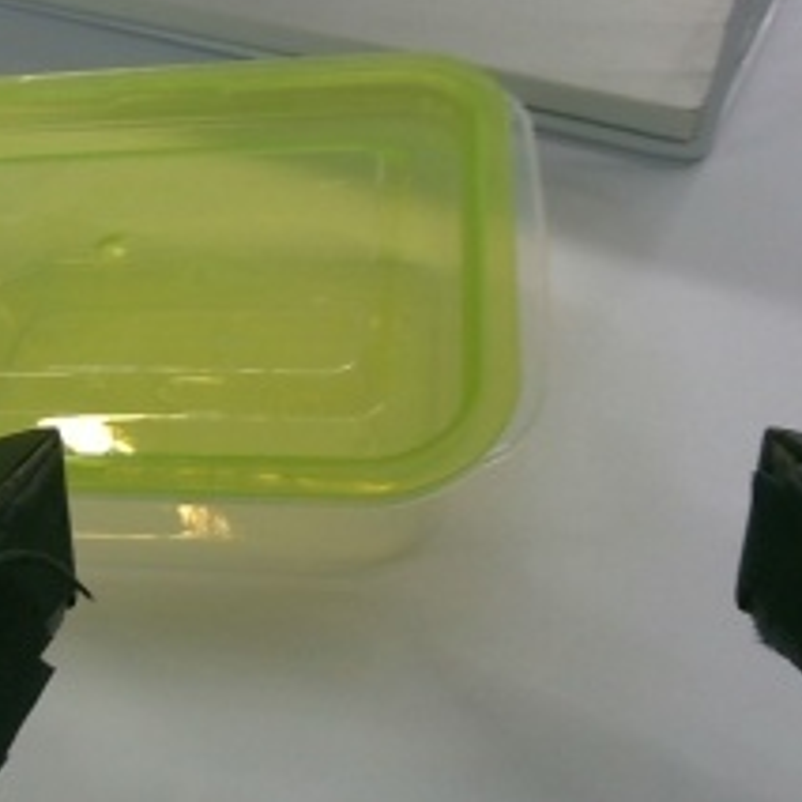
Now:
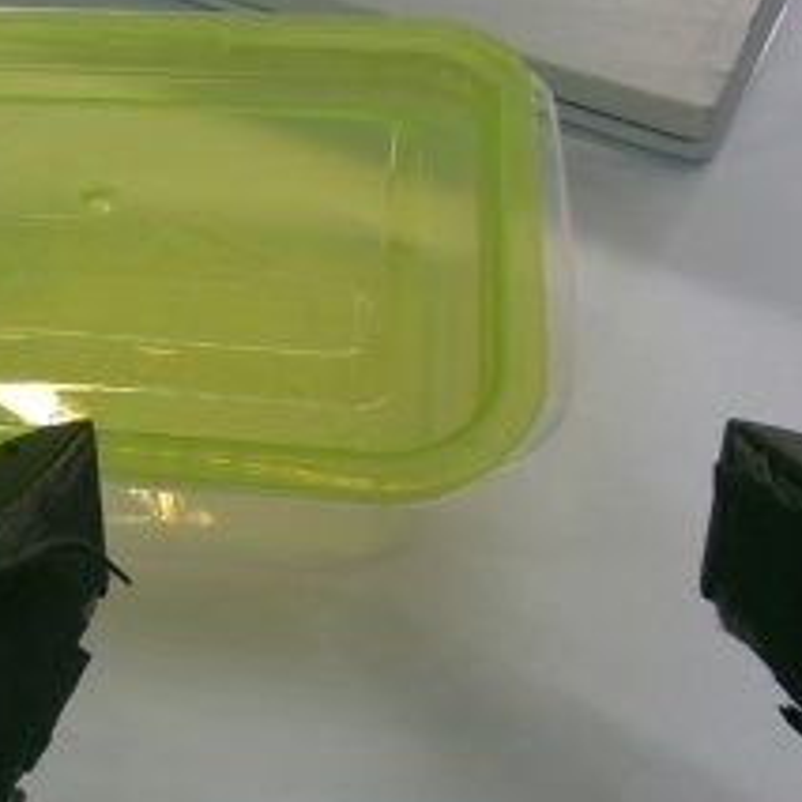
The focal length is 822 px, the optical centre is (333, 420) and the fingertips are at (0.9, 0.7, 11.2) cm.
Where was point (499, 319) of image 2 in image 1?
[473, 327]
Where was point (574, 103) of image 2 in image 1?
[566, 114]
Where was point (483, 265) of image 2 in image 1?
[465, 275]
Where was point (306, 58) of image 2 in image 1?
[296, 98]
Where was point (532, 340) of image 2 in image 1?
[505, 345]
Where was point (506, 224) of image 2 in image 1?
[484, 236]
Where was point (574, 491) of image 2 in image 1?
[578, 487]
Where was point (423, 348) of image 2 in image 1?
[422, 358]
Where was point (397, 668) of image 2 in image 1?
[411, 664]
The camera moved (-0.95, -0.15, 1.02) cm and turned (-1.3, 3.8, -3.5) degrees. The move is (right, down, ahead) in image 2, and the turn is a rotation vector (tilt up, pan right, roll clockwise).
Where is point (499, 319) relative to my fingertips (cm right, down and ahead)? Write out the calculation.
Same point in image 1: (473, 327)
Lens distortion: small
With the camera's turn undone = (473, 327) rotated by (1.3, -3.8, 3.5) degrees = (424, 316)
Parallax in x = 424 - 499 = -75 px
Pixels from centre = 424 - 333 = 91 px
Depth = (focal length * move right - pixels from centre * move ahead) / parallax = (822 * (-0.95) - 91 * 1.02) / (-75) = (-780.9 - 92.82) / (-75) = -873.72 / (-75) = 11.6 cm
Right of the camera = (x - centre x) * depth / focal length = (499 - 333) * 11.6 / 822 = 2.3 cm
Down from the camera = (y - centre y) * depth / focal length = (319 - 420) * 11.6 / 822 = -1.4 cm
From the fingertips = (right, down, depth) - fingertips = (2.3, -1.4, 11.6) - (0.9, 0.7, 11.2) = (1.4, -2.1, 0.4) cm
Between the fingers? no
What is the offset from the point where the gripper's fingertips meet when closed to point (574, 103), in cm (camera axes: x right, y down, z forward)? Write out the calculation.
Same point in image 1: (566, 114)
Lens distortion: small
With the camera's turn undone = (566, 114) rotated by (1.3, -3.8, 3.5) degrees = (528, 111)
Parallax in x = 528 - 574 = -46 px
Pixels from centre = 528 - 333 = 195 px
Depth = (focal length * move right - pixels from centre * move ahead) / parallax = (822 * (-0.95) - 195 * 1.02) / (-46) = (-780.9 - 198.9) / (-46) = -979.8 / (-46) = 21.3 cm
Right of the camera = (x - centre x) * depth / focal length = (574 - 333) * 21.3 / 822 = 6.2 cm
Down from the camera = (y - centre y) * depth / focal length = (103 - 420) * 21.3 / 822 = -8.2 cm
From the fingertips = (right, down, depth) - fingertips = (6.2, -8.2, 21.3) - (0.9, 0.7, 11.2) = (5.3, -8.9, 10.1) cm
Between the fingers? no
